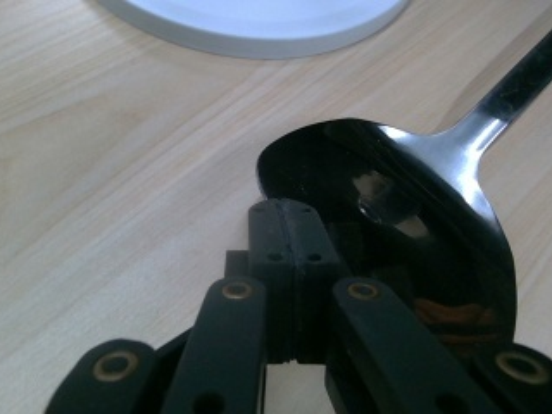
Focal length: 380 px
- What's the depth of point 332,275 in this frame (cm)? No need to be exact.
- 8 cm.
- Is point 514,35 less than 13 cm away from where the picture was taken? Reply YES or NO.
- NO.
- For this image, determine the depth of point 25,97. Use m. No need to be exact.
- 0.15 m.
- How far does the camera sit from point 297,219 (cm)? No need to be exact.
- 10 cm.
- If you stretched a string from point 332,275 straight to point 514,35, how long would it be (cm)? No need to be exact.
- 21 cm.
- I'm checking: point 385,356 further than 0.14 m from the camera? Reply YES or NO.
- NO.
